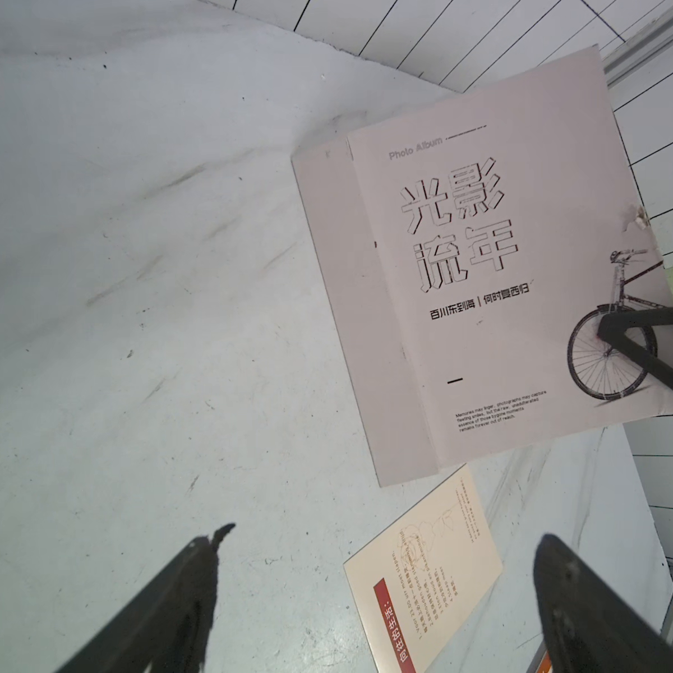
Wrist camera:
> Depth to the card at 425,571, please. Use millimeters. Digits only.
285
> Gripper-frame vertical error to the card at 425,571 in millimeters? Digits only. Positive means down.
188
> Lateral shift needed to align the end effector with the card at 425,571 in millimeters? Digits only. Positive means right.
48
